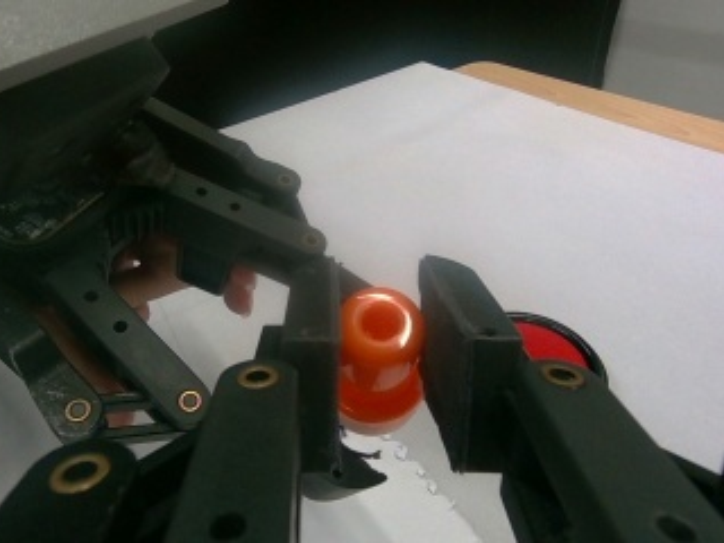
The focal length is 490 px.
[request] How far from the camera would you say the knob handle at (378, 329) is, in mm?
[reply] Somewhere near 96 millimetres.
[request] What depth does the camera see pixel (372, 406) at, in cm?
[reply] That's 9.7 centimetres.
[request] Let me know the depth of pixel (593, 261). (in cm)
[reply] The camera is 29.1 centimetres from pixel (593, 261).
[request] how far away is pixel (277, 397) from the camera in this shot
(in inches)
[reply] Pixel (277, 397) sits about 2.5 inches away.
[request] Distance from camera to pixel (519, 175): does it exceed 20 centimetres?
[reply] Yes
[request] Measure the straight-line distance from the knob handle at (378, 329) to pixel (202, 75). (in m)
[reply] About 0.526 metres apart.
